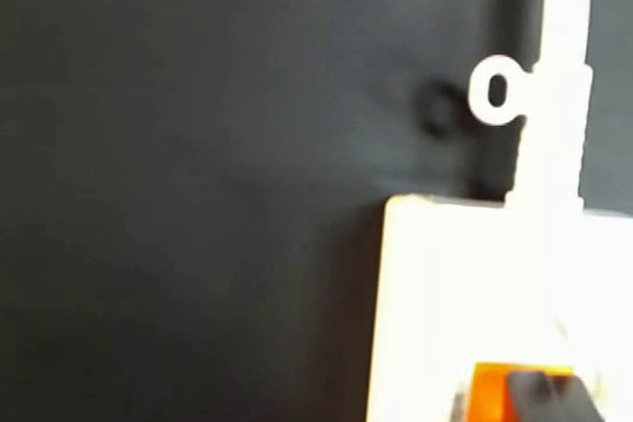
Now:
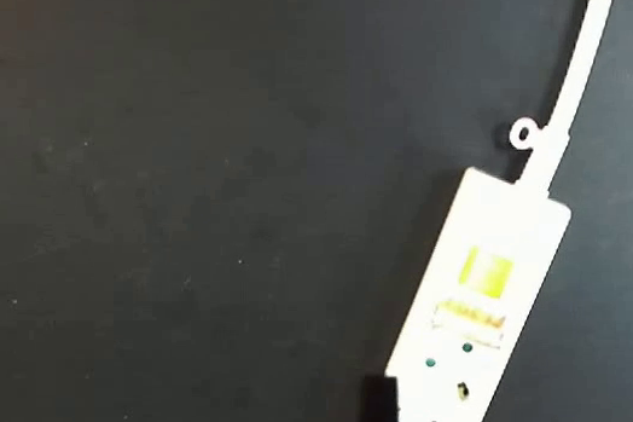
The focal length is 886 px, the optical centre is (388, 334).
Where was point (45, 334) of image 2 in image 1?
out of view
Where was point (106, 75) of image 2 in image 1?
out of view
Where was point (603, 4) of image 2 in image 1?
out of view
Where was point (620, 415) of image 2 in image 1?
out of view
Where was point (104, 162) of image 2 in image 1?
out of view
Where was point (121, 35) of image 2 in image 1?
out of view
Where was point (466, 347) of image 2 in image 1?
out of view
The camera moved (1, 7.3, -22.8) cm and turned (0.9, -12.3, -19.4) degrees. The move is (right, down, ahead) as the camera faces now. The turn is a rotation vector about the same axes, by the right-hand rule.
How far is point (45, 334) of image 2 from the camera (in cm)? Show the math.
In image 1: out of view, so can't triangulate
Estimated depth ≈ 46.2 cm
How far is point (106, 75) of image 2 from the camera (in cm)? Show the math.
In image 1: out of view, so can't triangulate
Estimated depth ≈ 43.0 cm
